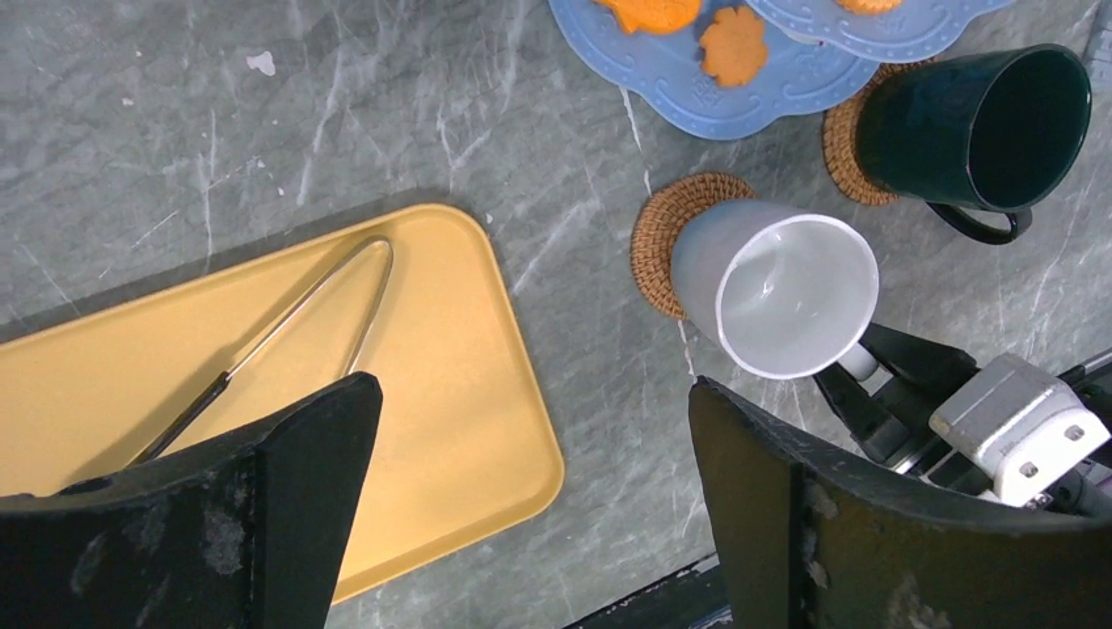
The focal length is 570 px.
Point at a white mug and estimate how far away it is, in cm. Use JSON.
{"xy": [774, 265], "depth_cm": 35.8}
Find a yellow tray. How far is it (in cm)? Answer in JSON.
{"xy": [102, 376], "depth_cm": 29.3}
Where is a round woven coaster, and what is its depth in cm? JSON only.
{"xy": [681, 202], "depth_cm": 35.7}
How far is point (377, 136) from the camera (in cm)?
30.0
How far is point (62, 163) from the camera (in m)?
0.264
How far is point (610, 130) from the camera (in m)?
0.335
